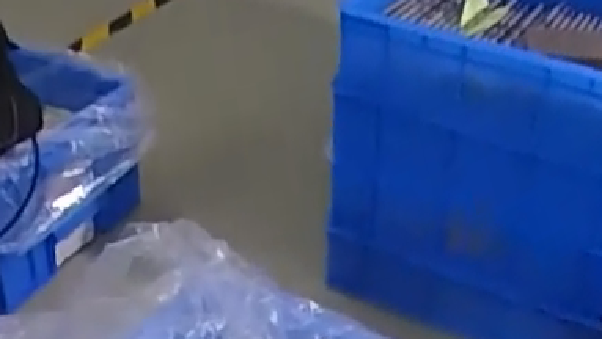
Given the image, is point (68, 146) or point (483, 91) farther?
point (68, 146)

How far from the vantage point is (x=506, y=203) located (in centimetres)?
105.6

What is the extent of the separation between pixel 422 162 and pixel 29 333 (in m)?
0.467

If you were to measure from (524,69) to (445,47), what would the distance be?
86 mm

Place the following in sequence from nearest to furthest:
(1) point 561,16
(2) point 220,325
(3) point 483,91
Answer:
(2) point 220,325, (3) point 483,91, (1) point 561,16

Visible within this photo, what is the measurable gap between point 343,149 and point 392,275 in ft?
0.657

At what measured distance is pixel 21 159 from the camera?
3.672 feet

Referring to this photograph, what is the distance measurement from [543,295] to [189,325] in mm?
560

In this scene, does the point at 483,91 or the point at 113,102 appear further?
the point at 113,102

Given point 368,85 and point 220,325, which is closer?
point 220,325

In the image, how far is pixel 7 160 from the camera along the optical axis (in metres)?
1.117

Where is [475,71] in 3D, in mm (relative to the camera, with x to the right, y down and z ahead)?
(183, -103, 968)

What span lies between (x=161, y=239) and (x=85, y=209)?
42.5 cm

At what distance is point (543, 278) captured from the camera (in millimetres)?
1084

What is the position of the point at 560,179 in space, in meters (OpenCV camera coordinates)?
(0.279, 0.011, 0.990)

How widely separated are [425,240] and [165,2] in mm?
956

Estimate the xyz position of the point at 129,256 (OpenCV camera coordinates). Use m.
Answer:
(-0.148, 0.076, 0.805)

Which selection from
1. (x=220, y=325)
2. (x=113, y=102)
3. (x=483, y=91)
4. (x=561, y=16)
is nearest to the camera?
(x=220, y=325)

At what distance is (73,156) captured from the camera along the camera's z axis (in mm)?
1200

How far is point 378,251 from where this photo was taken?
119.9 centimetres

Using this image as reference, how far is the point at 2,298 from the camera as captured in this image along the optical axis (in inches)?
47.39

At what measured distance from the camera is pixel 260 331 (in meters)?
0.714

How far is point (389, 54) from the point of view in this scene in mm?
1013
